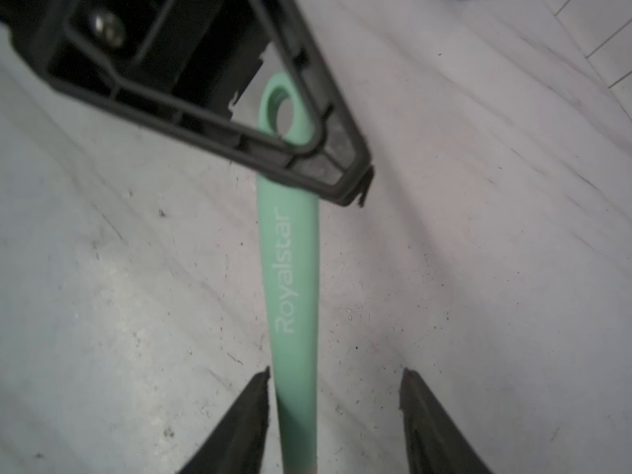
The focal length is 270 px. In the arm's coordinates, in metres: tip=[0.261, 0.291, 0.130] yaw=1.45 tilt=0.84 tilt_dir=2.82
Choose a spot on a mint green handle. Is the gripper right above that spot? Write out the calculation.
Mint green handle: pixel (290, 264)
Going straight down, the gripper lands at: (303, 363)
Error right in the picture ≈ -0.021 m
Error up in the picture ≈ 0.033 m
Picture right, in the arm's axes = (cos(yaw), sin(yaw)) = (cos(1.45), sin(1.45)) = (0.121, 0.993)
Picture up, in the arm's axes = (-sin(yaw), cos(yaw)) = (-0.993, 0.121)
Move = error right * picture right + error up * picture up = -0.021 * (0.121, 0.993) + 0.033 * (-0.993, 0.121) = (-0.035, -0.017) m
Target = tip + move = (0.261, 0.291) + (-0.035, -0.017) = (0.226, 0.274) m
Length of the move = sqrt((-0.035)^2 + (-0.017)^2) = 0.039 m
Lined up (within 0.02 m)? 0.039 >= 0.02, so no
